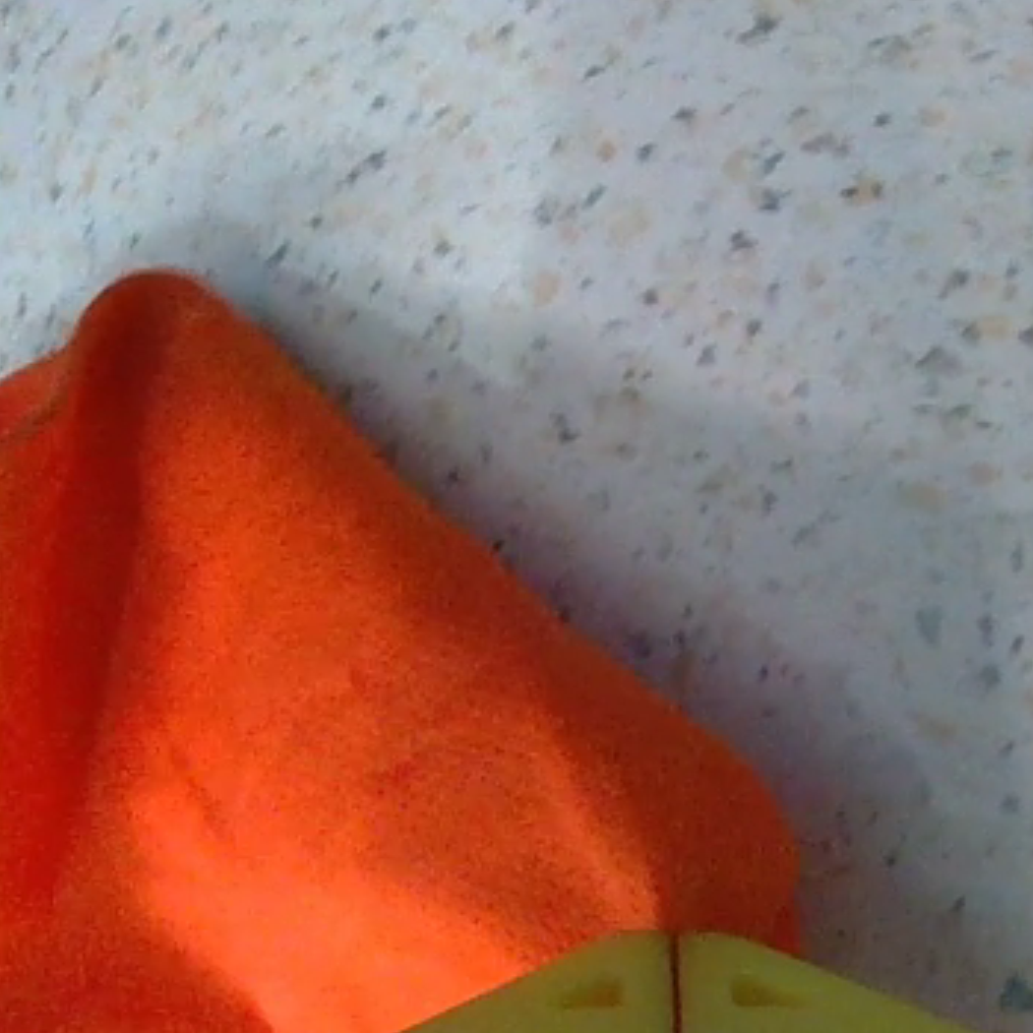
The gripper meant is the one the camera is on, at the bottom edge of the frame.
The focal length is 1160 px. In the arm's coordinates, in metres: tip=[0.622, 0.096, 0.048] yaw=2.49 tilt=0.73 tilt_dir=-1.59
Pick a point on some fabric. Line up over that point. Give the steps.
Fabric: at (169, 765)
Spot straight below the gripper: (811, 928)
Gap right in the picture: about -0.074 m
Gap up in the picture: about 0.016 m
Picture right, in the arm's axes = (cos(yaw), sin(yaw)) = (cos(2.49), sin(2.49)) = (-0.795, 0.606)
Picture up, in the arm's axes = (-sin(yaw), cos(yaw)) = (-0.606, -0.795)
Move = gap right * picture right + gap up * picture up = -0.074 * (-0.795, 0.606) + 0.016 * (-0.606, -0.795) = (0.049, -0.058) m
New position = tip + move = (0.622, 0.096) + (0.049, -0.058) = (0.671, 0.038) m
Distance to move = sqrt(0.049^2 + (-0.058)^2) = 0.076 m
Already lined up (within 0.02 m)? 0.076 >= 0.02, so no
